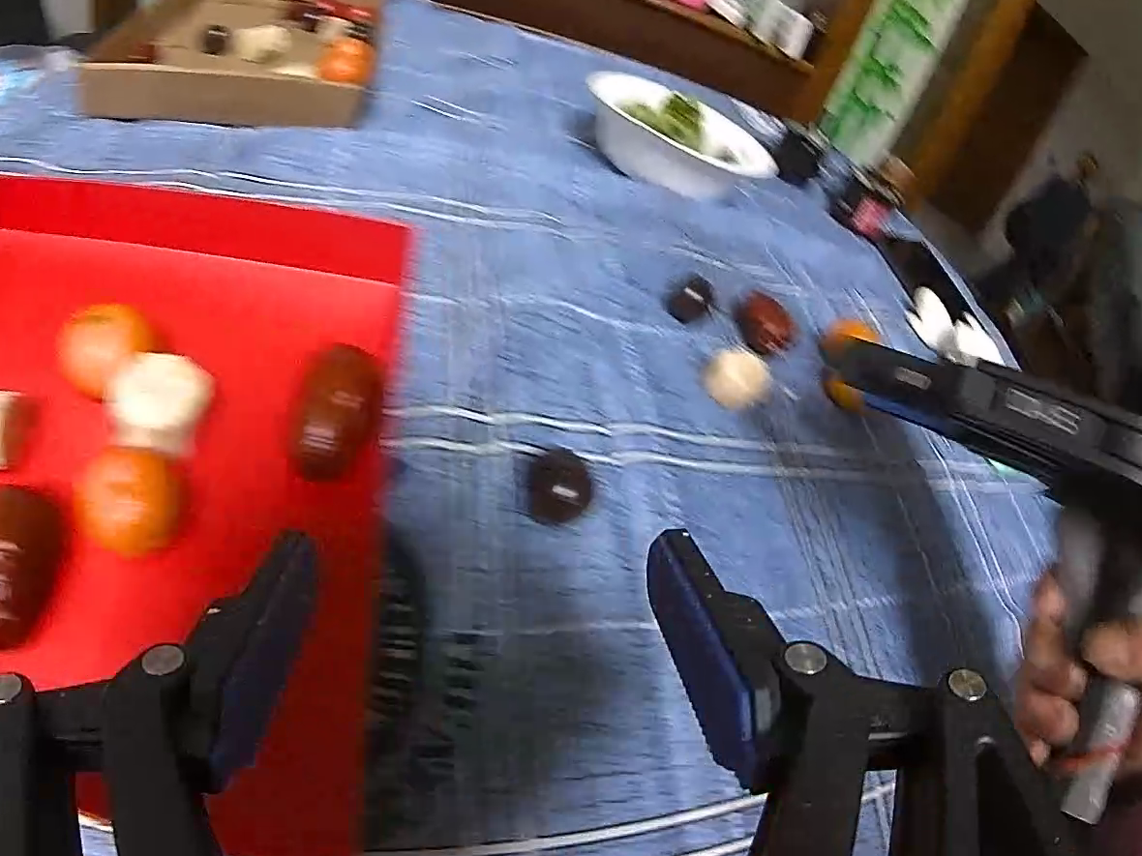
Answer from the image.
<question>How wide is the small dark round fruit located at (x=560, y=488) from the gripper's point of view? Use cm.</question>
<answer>2.3</answer>
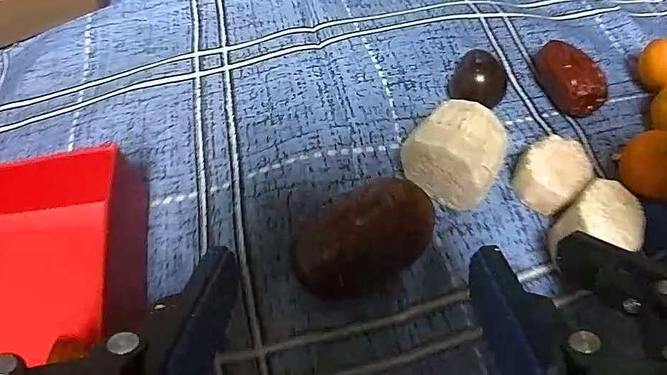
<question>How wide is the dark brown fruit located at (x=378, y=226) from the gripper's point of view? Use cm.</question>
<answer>3.2</answer>
